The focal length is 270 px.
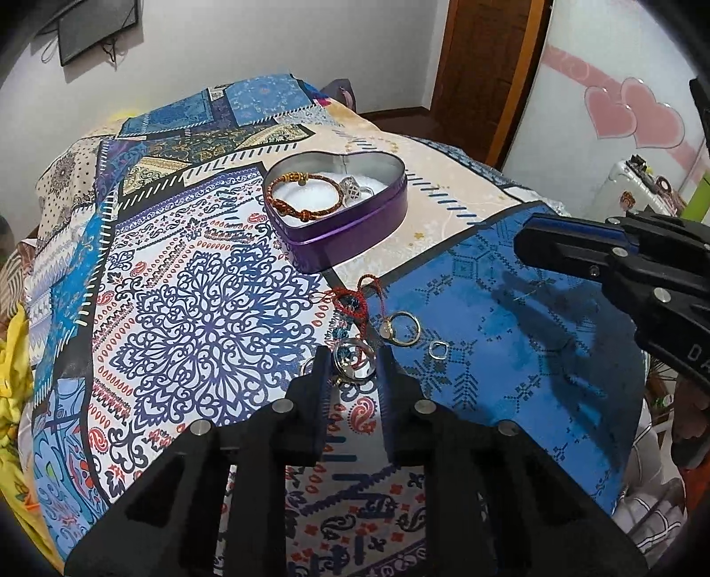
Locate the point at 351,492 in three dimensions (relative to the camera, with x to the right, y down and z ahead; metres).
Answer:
(-0.002, 0.084, 0.088)

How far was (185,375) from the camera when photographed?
119mm

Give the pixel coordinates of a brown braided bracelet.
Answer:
(306, 195)

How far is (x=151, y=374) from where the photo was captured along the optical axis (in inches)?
4.41

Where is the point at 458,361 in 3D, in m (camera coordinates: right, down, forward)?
(0.050, 0.037, 0.122)

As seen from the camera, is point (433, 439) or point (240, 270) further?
point (240, 270)

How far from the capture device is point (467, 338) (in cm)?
12.9

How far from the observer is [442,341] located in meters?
0.130

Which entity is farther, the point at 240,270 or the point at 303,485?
the point at 240,270

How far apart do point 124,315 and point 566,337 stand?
0.893 feet

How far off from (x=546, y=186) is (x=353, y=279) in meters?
1.140

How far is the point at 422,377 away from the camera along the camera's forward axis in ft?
0.392

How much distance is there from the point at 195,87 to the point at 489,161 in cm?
142.3

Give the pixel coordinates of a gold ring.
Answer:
(401,328)

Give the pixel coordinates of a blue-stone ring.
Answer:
[350,357]

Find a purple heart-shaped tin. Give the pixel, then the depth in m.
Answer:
(355, 231), 0.152 m

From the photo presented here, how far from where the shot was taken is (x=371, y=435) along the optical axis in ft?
0.344

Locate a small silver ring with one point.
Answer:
(437, 350)

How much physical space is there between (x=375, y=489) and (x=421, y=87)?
91.44 inches

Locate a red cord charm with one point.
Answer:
(355,302)

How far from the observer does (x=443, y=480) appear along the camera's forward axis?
5.0 centimetres

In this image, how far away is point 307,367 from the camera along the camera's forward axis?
12.7cm

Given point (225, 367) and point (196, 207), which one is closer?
point (225, 367)
